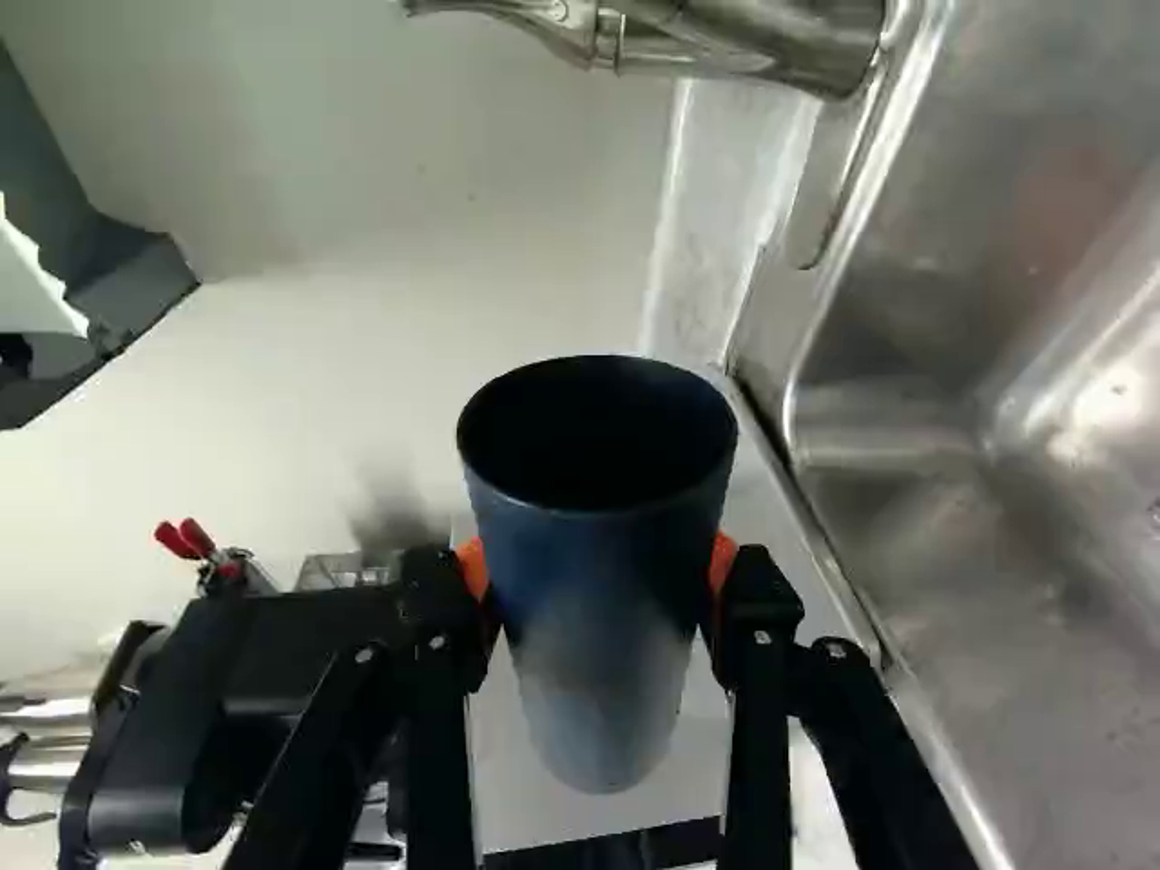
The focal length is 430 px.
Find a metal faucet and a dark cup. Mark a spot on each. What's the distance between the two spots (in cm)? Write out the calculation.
Metal faucet: at (816, 46), depth ≈ 22.9 cm
Dark cup: at (599, 457), depth ≈ 15.5 cm
Offset across the image ≈ 25.0 cm
Depth offset = 22.9 - 15.5 = 7.4 cm
Straight-line distance = √(offset across the image² + depth offset²) = √(25.0² + 7.4²) = 26.1 cm
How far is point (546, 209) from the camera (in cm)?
39.4
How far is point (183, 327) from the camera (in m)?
0.430
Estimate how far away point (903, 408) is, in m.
0.365
